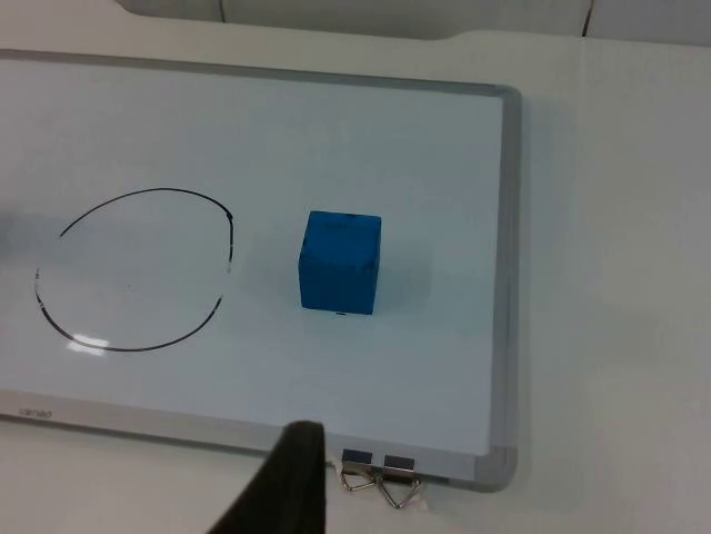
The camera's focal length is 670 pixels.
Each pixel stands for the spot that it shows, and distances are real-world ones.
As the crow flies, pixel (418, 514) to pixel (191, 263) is 25cm.
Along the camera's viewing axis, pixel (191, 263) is 51cm out.
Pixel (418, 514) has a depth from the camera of 39cm.
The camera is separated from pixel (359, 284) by 44cm.
